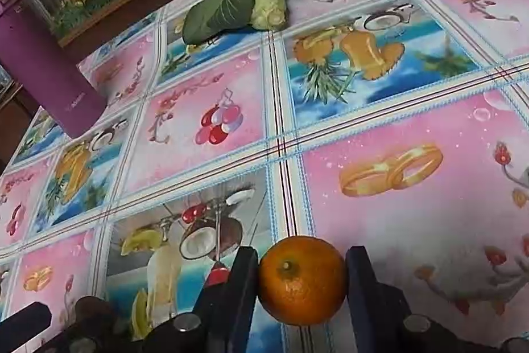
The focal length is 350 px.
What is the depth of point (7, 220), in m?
0.31
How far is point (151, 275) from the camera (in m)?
0.19
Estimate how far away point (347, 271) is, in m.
0.11
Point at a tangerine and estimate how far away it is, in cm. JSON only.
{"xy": [301, 280], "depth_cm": 10.3}
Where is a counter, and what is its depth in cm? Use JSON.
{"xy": [417, 113], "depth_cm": 19.0}
